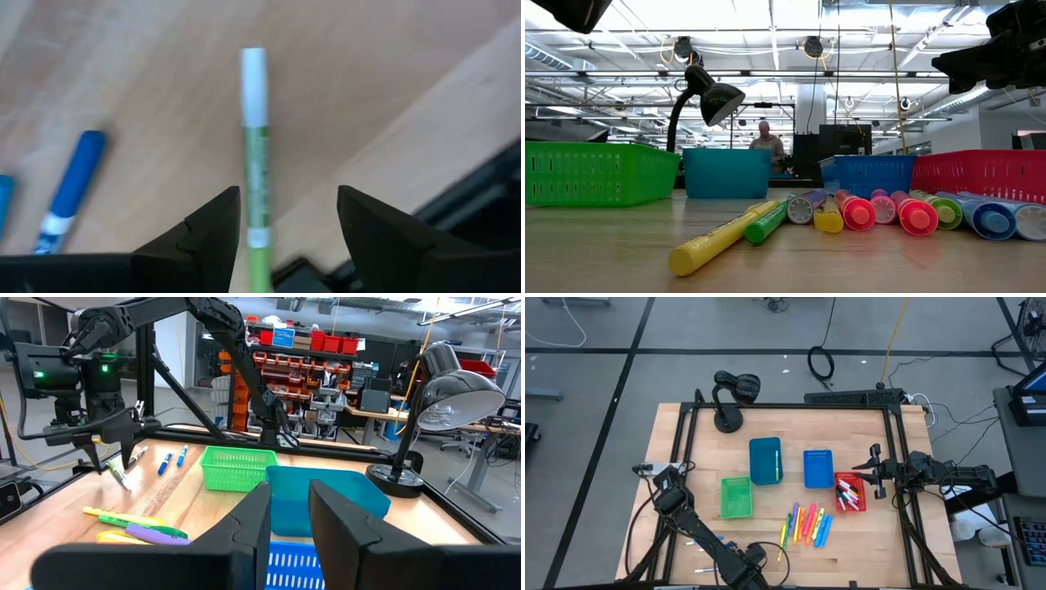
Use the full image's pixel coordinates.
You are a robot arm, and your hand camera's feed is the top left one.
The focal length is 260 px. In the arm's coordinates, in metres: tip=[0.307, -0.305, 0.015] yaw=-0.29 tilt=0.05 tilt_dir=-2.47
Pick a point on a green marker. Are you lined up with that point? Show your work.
Green marker: pixel (257, 163)
Spot straight below the gripper: (285, 172)
Error right in the picture ≈ -0.012 m
Error up in the picture ≈ 0.010 m
Picture right, in the arm's axes = (cos(yaw), sin(yaw)) = (cos(-0.29), sin(-0.29)) = (0.958, -0.286)
Picture up, in the arm's axes = (-sin(yaw), cos(yaw)) = (0.286, 0.958)
Move = error right × picture right + error up × picture up = -0.012 × (0.958, -0.286) + 0.010 × (0.286, 0.958) = (-0.009, 0.013) m
Goal = tip + move = (0.307, -0.305) + (-0.009, 0.013) = (0.298, -0.292) m
Length of the move = √((-0.009)² + 0.013²) = 0.016 m
Lined up (within 0.02 m)? 0.016 < 0.02, so yes
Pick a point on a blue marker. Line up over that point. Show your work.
Blue marker: pixel (69, 191)
Spot straight below the gripper: (285, 172)
Error right in the picture ≈ -0.104 m
Error up in the picture ≈ -0.007 m
Picture right, in the arm's axes = (cos(yaw), sin(yaw)) = (cos(-0.29), sin(-0.29)) = (0.958, -0.286)
Picture up, in the arm's axes = (-sin(yaw), cos(yaw)) = (0.286, 0.958)
Move = error right × picture right + error up × picture up = -0.104 × (0.958, -0.286) + (-0.007) × (0.286, 0.958) = (-0.102, 0.023) m
Goal = tip + move = (0.307, -0.305) + (-0.102, 0.023) = (0.205, -0.282) m
Length of the move = √((-0.102)² + 0.023²) = 0.105 m
Lined up already (within 0.02 m)? 0.105 ≥ 0.02, so no
